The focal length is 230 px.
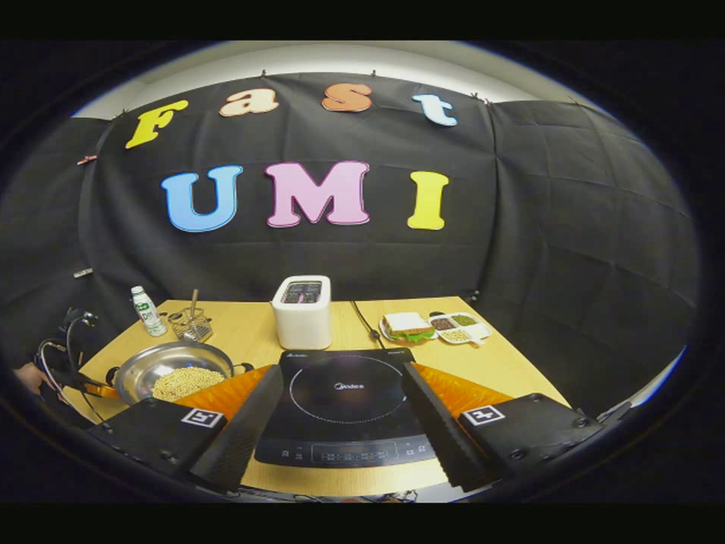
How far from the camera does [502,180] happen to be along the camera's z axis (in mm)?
749

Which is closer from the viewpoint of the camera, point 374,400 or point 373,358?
point 374,400

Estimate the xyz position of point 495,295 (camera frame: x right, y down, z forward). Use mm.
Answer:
(611, 102, 897)

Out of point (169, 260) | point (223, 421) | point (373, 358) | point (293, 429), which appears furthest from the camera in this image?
point (169, 260)

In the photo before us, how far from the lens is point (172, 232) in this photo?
0.600 metres

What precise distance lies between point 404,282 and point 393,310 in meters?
0.190

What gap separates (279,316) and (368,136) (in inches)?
27.18

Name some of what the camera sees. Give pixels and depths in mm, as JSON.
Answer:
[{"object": "pot", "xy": [158, 364], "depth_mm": 285}, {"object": "sandwich plate", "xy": [410, 326], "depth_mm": 529}, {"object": "cooktop", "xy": [343, 400], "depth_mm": 292}, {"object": "small compartment tray", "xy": [461, 327], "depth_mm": 580}]

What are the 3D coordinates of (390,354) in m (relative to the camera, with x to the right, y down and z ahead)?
(0.058, 0.186, 0.431)

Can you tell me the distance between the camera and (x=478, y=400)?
81 millimetres

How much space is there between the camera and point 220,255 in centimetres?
68.7

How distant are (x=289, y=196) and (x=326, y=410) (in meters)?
0.665

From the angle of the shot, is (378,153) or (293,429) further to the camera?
(378,153)

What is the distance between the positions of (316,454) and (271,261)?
0.682 meters

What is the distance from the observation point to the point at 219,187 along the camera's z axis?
594 mm

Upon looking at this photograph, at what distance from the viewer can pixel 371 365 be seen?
0.391 meters

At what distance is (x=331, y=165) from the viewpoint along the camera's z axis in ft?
2.142

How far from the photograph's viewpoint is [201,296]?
0.720 m
